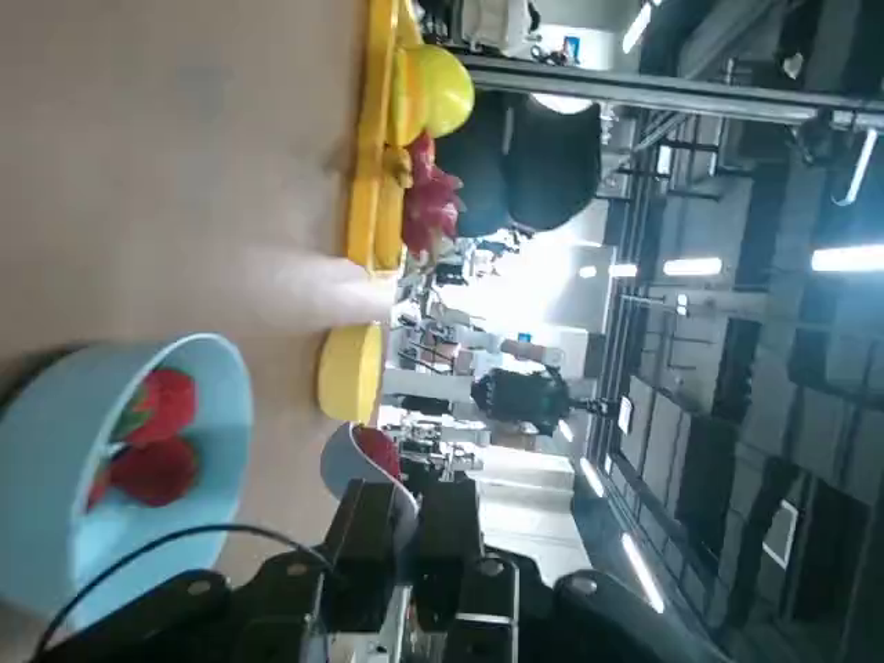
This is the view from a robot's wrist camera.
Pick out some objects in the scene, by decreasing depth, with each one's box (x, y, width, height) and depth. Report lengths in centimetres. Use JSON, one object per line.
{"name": "yellow tray", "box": [345, 0, 76, 272], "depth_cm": 58.1}
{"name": "yellow bowl", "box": [318, 325, 65, 98], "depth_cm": 53.5}
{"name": "red strawberry", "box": [110, 436, 88, 71], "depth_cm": 22.9}
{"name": "red strawberry", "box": [124, 369, 74, 79], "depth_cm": 22.1}
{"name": "red strawberry", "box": [112, 374, 48, 67], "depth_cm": 20.2}
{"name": "light blue bucket", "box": [0, 334, 253, 294], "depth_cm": 16.2}

